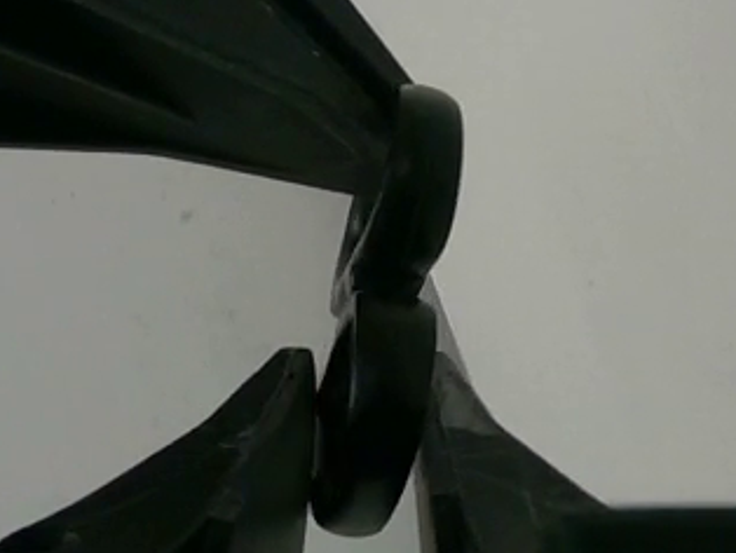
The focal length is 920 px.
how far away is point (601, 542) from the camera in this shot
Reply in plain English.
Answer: Depth: 34 millimetres.
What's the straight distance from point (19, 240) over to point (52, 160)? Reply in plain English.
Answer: I'd say 61 millimetres.
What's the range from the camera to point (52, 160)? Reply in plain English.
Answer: About 651 millimetres from the camera.
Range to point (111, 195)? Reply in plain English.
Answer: Looks like 654 millimetres.
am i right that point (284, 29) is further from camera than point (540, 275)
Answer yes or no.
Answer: No.
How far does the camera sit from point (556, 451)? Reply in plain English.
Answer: Looks like 516 millimetres.
